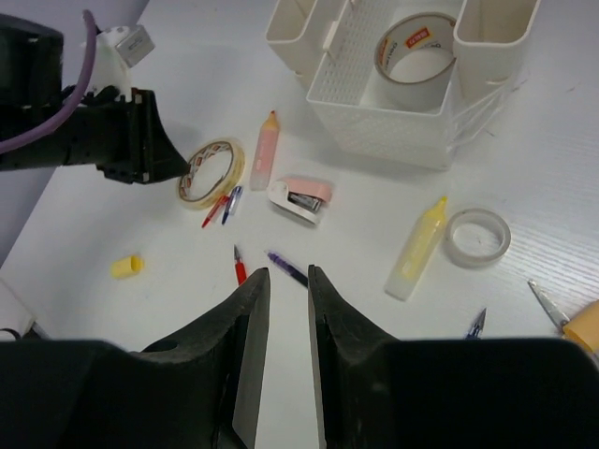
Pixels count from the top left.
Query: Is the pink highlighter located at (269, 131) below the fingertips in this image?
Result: no
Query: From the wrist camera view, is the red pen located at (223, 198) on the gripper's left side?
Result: yes
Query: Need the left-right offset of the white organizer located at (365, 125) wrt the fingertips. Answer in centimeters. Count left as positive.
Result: -6.3
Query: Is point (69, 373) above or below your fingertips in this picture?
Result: below
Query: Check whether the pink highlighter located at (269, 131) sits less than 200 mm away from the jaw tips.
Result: no
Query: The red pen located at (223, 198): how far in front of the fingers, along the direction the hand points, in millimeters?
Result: 241
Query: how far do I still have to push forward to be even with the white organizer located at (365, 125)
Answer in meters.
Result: 0.196
